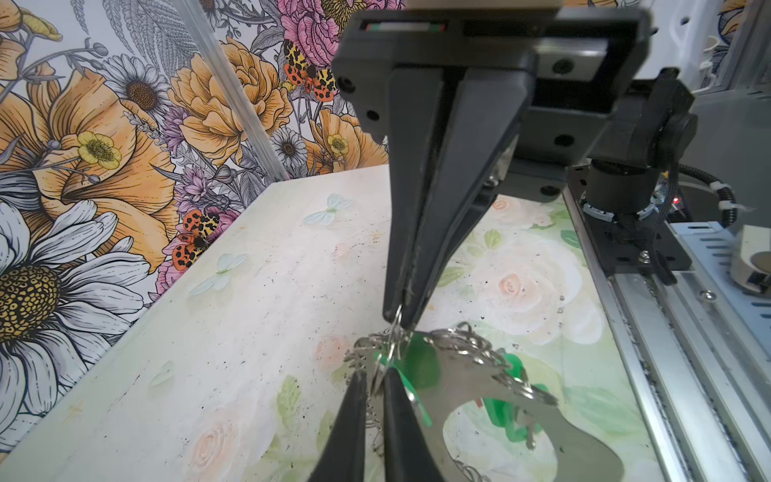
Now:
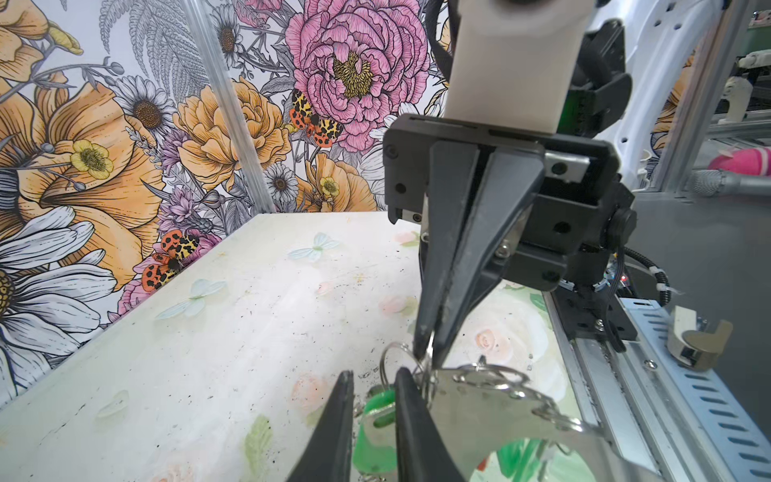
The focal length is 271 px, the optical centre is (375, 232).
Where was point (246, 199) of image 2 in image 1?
[258, 170]
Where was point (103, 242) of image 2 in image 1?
[129, 230]
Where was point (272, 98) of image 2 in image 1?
[264, 55]
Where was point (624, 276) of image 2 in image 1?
[677, 198]
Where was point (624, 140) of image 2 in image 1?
[685, 20]
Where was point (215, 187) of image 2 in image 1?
[224, 162]
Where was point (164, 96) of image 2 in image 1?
[155, 72]
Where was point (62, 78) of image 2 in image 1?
[48, 69]
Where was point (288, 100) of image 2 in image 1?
[280, 54]
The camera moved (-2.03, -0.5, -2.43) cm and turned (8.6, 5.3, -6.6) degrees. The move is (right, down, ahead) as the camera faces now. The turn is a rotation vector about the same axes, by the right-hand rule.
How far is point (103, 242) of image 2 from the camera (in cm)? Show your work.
Match in image 1: (129, 230)
Lens distortion: small
With the camera's turn undone = (129, 230) rotated by (-8.6, -5.3, 6.6) degrees = (78, 240)
Shift in x = 78 - 103 = -25 px
Pixels from centre = 78 - 375 = -297 px
Depth = (focal length × move right - pixels from centre × move ahead) / shift = (271 × (-2.03) - (-297) × (-2.43)) / (-25) = (-550.13 - 721.71) / (-25) = -1271.84 / (-25) = 50.9 cm
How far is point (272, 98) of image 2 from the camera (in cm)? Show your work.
Match in image 1: (264, 55)
Lens distortion: small, but non-square pixels can throw off triangulation
Depth ≈ 72.8 cm
